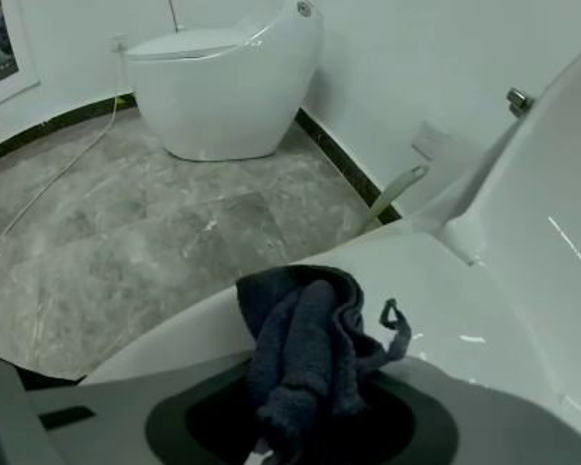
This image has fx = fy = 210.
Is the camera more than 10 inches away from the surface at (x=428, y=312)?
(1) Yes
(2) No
2

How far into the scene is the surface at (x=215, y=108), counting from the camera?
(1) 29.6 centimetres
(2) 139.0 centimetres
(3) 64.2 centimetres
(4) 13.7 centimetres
3

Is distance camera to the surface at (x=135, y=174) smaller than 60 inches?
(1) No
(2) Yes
2

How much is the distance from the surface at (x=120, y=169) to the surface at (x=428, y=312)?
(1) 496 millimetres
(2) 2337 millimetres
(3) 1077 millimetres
3

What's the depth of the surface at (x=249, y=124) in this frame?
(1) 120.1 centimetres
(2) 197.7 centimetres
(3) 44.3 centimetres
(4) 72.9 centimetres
4

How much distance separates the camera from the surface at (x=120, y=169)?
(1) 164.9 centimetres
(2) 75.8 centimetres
2

